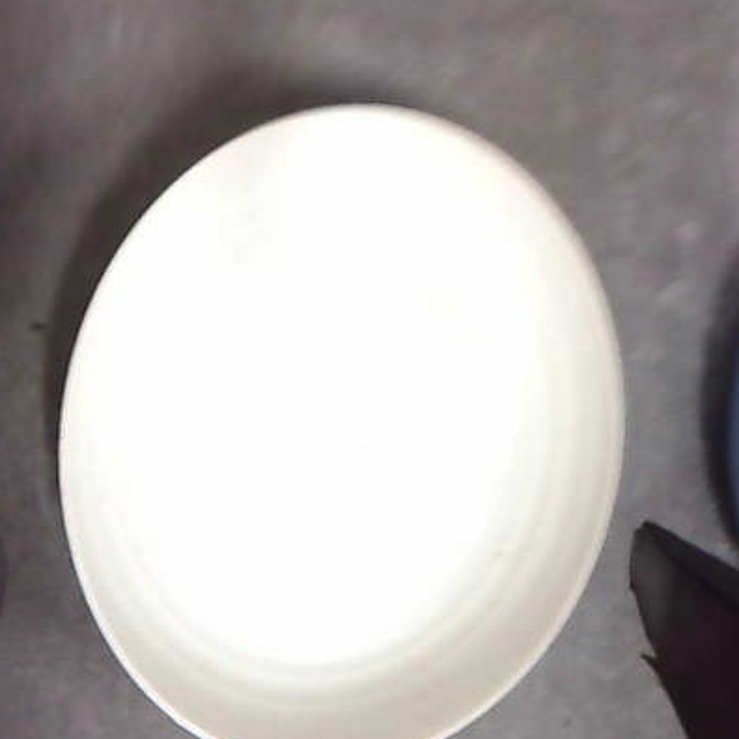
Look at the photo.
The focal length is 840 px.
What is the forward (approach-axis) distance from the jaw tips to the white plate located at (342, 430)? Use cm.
around 15.3 cm

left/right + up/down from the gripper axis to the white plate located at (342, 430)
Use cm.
right 0.6 cm and down 5.5 cm

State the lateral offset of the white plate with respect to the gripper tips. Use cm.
right 0.6 cm

